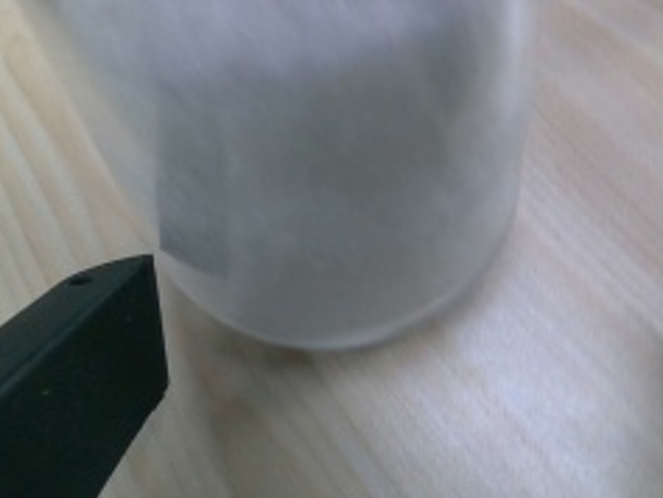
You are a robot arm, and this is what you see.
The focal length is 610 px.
Let me know the depth of point column 40, row 264. Use inches. A rough figure will do.
=> roughly 4 in
How far away does point column 398, row 342 sit from the point where this was shot, in inches? A rough figure will do.
=> roughly 4 in
Check if point column 440, row 429 is closer to camera than point column 566, row 76.
=> yes
distance camera point column 661, row 163
Use inches. A rough figure will do.
=> roughly 4 in
What's the depth to point column 650, row 102, in inches? A rough figure will do.
=> roughly 5 in
How much distance separates the camera from point column 1, row 186, in inches? A rough figure will do.
=> roughly 5 in
What's the spatial distance between point column 650, row 102 and point column 398, row 342, in inches? A rough figure will do.
=> roughly 3 in
